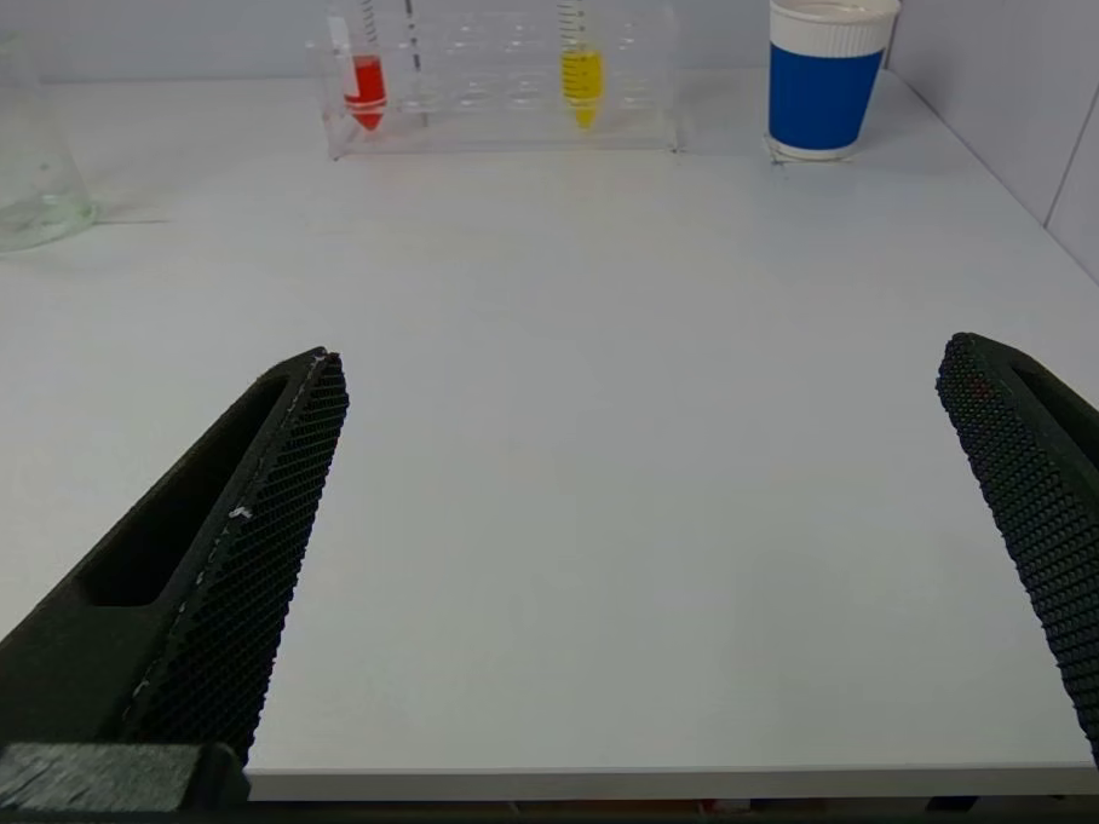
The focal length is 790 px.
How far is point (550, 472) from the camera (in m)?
0.299
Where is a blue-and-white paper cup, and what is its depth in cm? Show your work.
Position in the image: (832, 21)
Opposite edges: (771, 72), (876, 74)
Size in the image = √((876 − 771)² + (74 − 72)²) = 105 px
Actual size ≈ 6.3 cm
Distance from the camera = focal length × actual size ÷ size in the image = 790 × 6.3 ÷ 105 = 47.4 cm
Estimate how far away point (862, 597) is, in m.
0.253
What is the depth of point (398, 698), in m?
0.229
